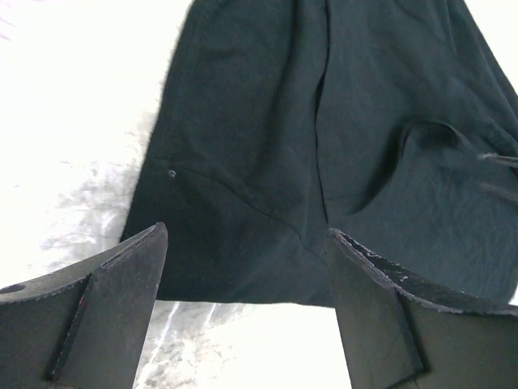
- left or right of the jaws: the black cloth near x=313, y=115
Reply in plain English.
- Measured against the claw, the black cloth near x=313, y=115 lies right.
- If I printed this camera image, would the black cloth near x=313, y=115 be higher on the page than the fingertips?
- Yes.
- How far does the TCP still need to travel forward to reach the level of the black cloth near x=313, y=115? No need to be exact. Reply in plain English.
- Looking down the gripper's axis, the fingertips are behind the black cloth near x=313, y=115 by 0.15 m.
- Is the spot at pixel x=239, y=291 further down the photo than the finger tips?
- Yes.
